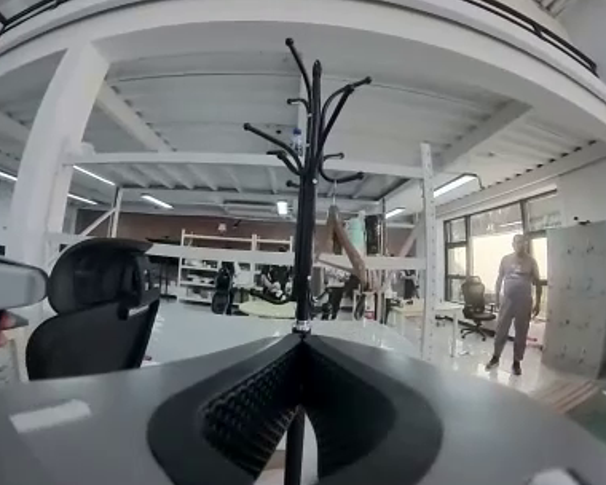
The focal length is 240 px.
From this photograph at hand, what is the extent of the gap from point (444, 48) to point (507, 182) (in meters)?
3.603

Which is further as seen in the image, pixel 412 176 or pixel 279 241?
pixel 279 241

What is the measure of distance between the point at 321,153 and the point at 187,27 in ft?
4.014

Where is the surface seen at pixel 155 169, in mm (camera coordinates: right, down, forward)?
(-807, -382, 1159)

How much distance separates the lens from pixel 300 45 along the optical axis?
3.677 feet

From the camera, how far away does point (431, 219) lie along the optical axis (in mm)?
1013

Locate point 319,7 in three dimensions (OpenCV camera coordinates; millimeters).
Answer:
(86, -1284, 968)

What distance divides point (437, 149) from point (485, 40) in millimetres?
1804

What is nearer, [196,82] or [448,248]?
[196,82]

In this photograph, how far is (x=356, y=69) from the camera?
5.192 feet

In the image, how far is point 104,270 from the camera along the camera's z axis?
45.2 cm

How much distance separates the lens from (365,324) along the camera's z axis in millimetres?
1477

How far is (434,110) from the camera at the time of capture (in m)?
1.956

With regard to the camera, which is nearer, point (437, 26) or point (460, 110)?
point (437, 26)

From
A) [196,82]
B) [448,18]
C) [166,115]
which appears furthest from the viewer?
[166,115]

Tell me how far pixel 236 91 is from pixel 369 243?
184.6cm

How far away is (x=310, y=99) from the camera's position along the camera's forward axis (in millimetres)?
617

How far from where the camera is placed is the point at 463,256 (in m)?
4.449

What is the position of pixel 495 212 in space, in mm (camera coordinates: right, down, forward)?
(3678, -500, 3843)

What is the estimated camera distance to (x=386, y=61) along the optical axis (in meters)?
1.183

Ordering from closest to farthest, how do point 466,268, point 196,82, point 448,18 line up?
point 448,18 < point 196,82 < point 466,268

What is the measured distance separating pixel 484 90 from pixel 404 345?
215.9 cm

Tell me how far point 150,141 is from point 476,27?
11.336ft
